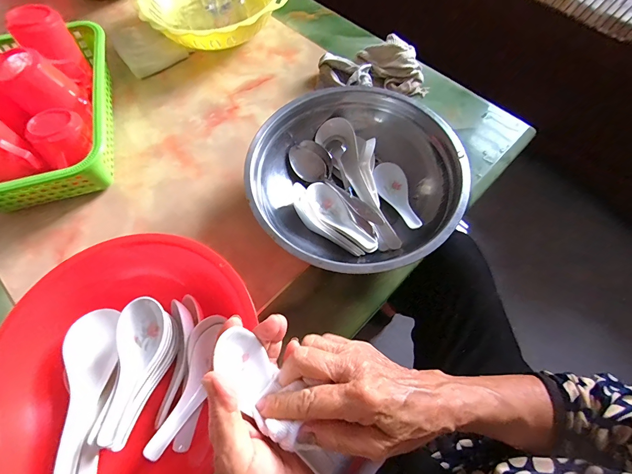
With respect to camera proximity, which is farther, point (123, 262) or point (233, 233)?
point (233, 233)

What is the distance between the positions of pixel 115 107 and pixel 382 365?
22.17 inches

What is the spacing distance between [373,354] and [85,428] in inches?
10.59

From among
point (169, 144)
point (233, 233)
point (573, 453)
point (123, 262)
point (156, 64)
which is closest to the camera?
point (573, 453)

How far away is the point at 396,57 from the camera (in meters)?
0.517

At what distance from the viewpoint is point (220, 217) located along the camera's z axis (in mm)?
445

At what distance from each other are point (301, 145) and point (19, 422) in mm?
415

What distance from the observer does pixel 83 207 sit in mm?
460

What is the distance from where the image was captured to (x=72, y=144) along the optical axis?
0.416 m

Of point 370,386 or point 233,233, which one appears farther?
point 233,233

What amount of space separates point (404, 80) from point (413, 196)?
207 millimetres

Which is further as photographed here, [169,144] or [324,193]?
[169,144]

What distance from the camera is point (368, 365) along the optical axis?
23.6 cm

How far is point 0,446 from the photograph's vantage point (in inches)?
10.94

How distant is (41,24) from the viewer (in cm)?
43.1

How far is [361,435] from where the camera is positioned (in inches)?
8.66

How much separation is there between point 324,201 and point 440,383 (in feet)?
0.847

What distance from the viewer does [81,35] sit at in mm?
509

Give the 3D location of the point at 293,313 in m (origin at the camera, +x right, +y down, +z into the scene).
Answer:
(-0.027, 0.093, 0.396)

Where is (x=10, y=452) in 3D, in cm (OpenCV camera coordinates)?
(-26.2, 18.5, 28.0)

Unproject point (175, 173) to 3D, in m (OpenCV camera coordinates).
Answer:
(-0.206, -0.092, 0.478)

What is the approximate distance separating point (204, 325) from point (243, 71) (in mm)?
432

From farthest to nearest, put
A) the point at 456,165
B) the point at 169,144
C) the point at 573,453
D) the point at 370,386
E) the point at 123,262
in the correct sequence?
the point at 169,144 > the point at 456,165 > the point at 123,262 > the point at 573,453 > the point at 370,386
